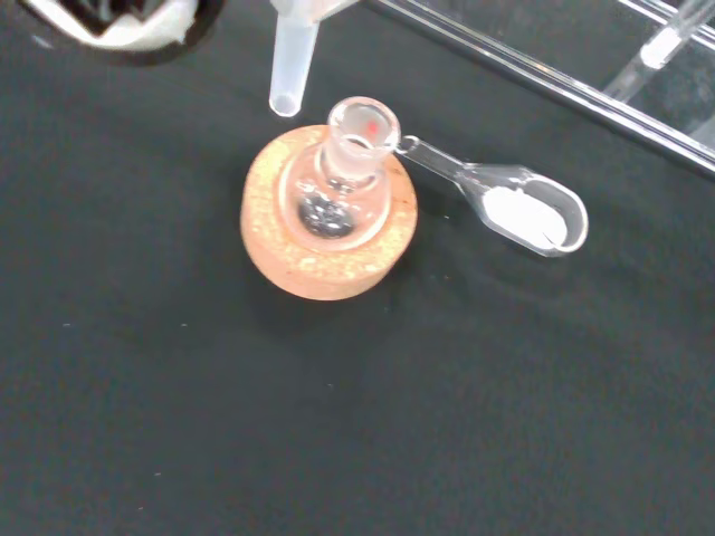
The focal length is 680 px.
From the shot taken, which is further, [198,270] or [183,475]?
[198,270]

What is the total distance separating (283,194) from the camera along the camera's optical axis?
0.30 meters

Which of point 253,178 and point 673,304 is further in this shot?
point 673,304

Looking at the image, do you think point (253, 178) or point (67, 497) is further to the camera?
point (253, 178)

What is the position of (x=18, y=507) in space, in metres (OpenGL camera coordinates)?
(-0.130, -0.091, -0.262)

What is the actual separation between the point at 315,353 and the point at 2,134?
0.17 m

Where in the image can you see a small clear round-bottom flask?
[343, 179]

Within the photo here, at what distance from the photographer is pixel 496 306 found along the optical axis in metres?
0.34

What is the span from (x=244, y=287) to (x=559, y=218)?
16.7 centimetres

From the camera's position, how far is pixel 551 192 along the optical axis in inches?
13.66

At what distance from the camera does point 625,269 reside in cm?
36.5

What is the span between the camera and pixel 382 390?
1.021 ft

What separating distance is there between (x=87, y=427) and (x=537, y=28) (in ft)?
1.07

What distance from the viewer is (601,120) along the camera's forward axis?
39.7 centimetres

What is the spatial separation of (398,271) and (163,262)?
110 millimetres

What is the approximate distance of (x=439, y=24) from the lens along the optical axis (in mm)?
392

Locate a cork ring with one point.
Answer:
(323, 250)

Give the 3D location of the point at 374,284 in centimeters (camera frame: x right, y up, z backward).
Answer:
(0.7, -0.7, -32.4)

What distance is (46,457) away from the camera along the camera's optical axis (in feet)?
0.89
